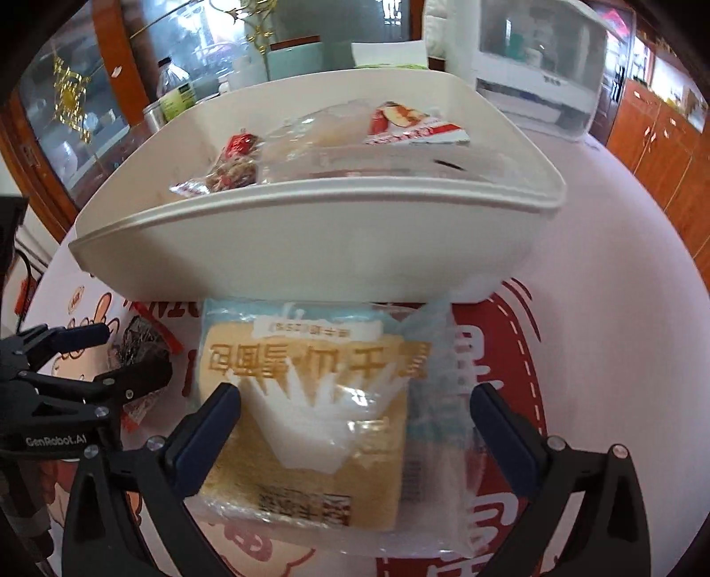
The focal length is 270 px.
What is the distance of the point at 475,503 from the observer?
9.6cm

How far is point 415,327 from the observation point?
12.9 cm

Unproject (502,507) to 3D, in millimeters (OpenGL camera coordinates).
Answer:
(73, -101, -92)

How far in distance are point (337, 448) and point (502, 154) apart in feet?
0.580

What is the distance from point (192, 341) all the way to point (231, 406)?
86mm

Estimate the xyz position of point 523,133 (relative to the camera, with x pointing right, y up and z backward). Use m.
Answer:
(0.089, 0.091, -0.102)

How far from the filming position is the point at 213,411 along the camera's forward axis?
0.267ft

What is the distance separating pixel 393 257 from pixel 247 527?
152 millimetres

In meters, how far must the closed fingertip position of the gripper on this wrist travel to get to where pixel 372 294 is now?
0.046

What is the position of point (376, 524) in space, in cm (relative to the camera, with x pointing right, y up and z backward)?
(0.8, -8.5, -8.0)

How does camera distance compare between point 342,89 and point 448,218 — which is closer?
point 448,218

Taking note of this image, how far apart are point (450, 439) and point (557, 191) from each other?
117mm

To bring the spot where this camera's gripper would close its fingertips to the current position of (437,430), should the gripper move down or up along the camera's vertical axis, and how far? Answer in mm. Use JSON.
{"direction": "down", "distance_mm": 20}

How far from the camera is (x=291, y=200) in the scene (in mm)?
86

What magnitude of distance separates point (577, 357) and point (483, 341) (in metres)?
0.071

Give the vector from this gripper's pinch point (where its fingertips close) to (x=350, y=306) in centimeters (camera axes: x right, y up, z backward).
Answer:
(-0.4, 3.6, -2.1)

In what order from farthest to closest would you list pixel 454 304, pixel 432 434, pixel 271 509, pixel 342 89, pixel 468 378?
pixel 342 89 → pixel 454 304 → pixel 468 378 → pixel 432 434 → pixel 271 509

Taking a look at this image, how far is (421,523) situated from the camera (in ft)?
0.295

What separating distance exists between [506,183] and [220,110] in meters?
0.325

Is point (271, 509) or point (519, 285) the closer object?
point (271, 509)

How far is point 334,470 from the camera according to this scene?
9.0 centimetres

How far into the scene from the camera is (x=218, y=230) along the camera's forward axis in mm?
99

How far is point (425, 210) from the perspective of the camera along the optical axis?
0.289 feet

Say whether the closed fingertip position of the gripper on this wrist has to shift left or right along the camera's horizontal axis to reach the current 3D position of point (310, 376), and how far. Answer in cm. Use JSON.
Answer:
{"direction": "left", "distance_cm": 1.9}

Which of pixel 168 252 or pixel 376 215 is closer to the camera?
pixel 376 215

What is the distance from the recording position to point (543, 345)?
13.5cm

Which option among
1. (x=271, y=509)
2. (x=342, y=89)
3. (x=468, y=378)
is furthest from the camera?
(x=342, y=89)
